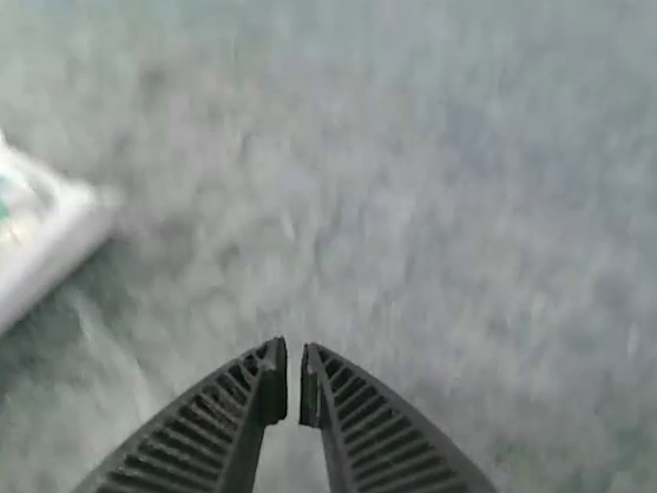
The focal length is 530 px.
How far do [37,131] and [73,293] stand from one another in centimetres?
10.3

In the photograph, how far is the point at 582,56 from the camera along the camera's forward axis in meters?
0.320

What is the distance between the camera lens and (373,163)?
0.270m

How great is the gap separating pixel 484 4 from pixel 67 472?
1.155 feet

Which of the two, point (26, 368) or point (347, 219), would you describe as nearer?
point (26, 368)

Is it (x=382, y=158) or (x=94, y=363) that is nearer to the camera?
(x=94, y=363)

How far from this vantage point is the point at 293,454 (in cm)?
19.4

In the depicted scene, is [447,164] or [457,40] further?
[457,40]

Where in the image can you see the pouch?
(8,258)

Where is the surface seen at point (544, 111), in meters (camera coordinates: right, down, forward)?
(0.119, -0.074, 0.292)

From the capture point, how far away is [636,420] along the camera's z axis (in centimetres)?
20.1

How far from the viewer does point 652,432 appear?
19.9 cm

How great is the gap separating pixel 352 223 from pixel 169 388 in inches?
4.21

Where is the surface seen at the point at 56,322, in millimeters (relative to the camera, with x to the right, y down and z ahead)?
(-113, 32, 223)

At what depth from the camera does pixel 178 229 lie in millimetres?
247

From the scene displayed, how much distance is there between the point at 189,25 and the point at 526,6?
0.219m

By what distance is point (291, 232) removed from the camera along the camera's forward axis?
9.70 inches

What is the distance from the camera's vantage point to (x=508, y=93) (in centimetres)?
30.1
